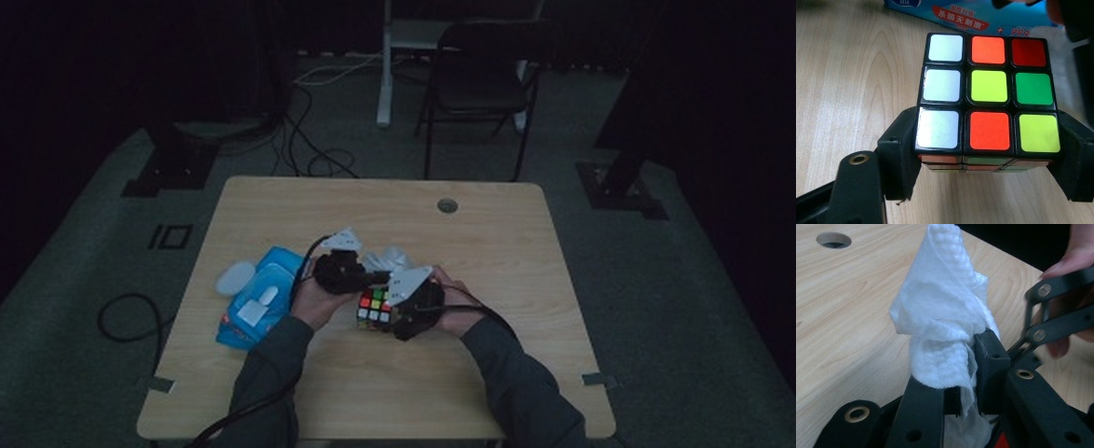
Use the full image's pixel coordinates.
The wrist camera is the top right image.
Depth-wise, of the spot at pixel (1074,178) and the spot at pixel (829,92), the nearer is the spot at pixel (1074,178).
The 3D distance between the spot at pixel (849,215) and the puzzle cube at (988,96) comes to 5.4 centimetres.
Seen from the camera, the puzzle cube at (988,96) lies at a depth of 7.3 centimetres.
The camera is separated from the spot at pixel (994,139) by 6.7 centimetres.
